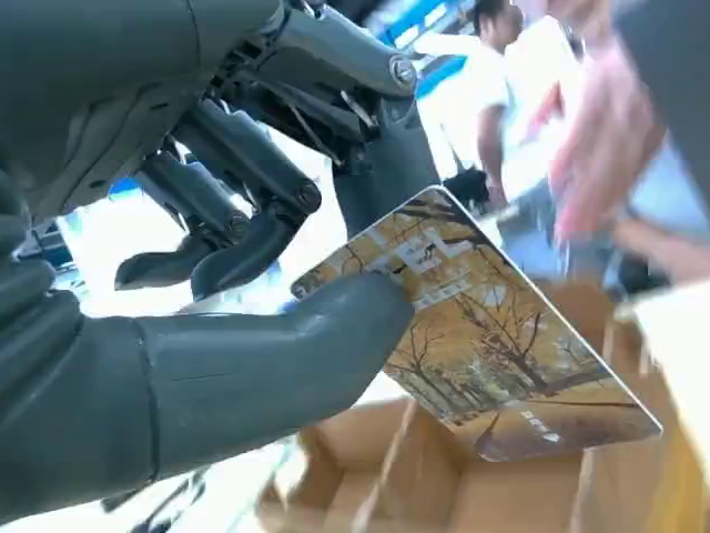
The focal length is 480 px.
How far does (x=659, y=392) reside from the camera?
0.222 metres

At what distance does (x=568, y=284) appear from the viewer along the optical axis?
0.239 meters

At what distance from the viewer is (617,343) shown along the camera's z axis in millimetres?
203

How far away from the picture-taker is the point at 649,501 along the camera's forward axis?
7.37 inches

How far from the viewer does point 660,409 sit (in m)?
0.219

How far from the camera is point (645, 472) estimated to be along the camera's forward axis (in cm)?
19.0
